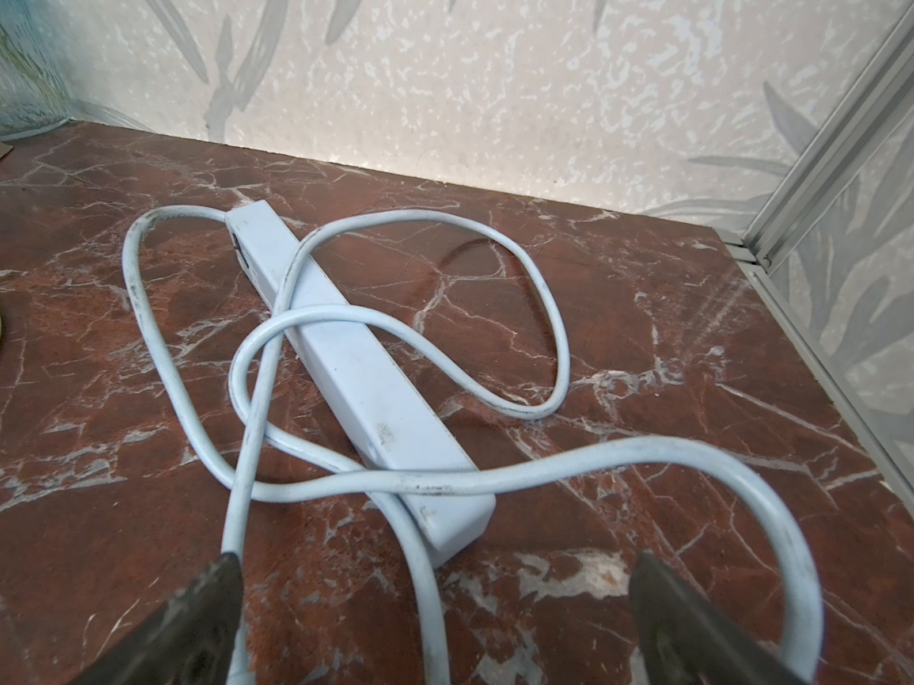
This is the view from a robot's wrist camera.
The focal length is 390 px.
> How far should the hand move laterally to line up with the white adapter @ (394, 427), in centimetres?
Left: 1.7 centimetres
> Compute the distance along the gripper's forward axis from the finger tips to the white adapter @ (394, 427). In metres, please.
~0.063 metres
